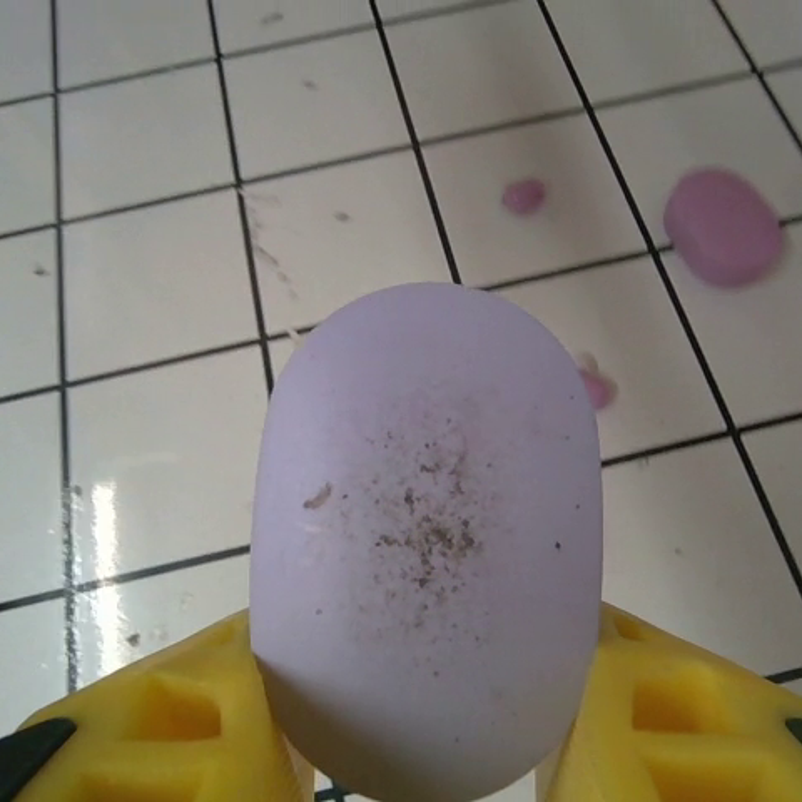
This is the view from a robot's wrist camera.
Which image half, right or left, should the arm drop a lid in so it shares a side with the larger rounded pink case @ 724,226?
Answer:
right
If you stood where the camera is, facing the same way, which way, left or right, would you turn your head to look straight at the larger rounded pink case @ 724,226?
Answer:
right
